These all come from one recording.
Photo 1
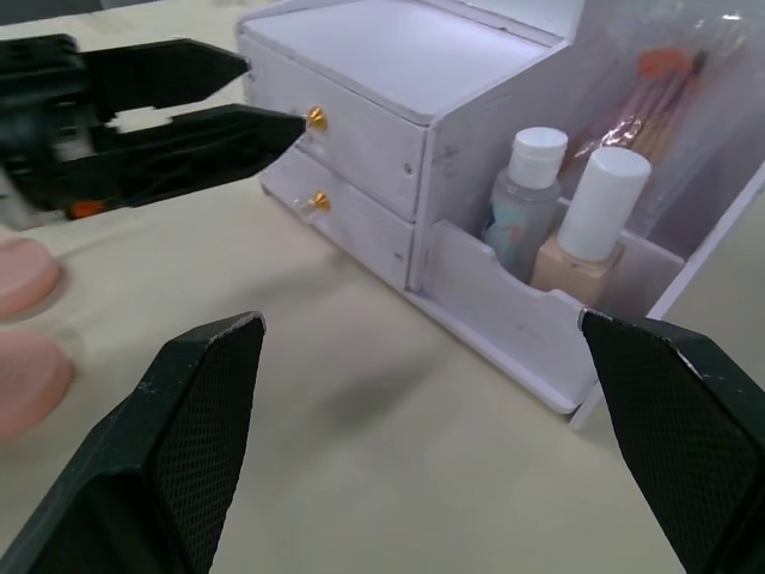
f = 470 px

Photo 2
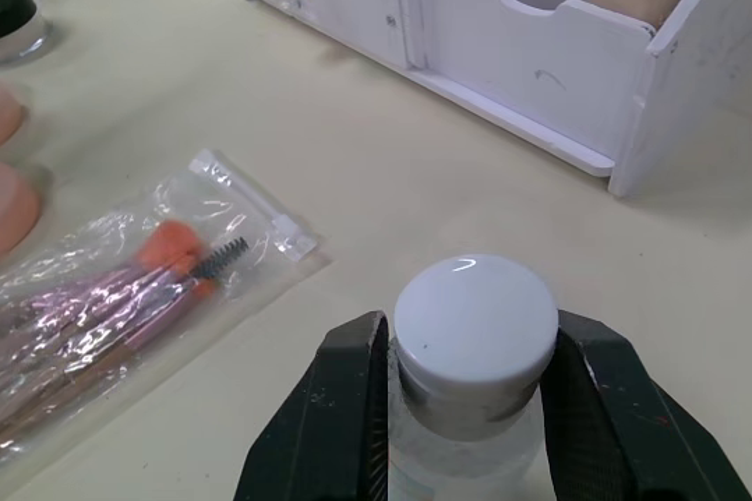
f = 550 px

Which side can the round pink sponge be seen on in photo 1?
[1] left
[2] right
[1] left
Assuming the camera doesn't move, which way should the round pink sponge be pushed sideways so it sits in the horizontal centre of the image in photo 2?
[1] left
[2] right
[2] right
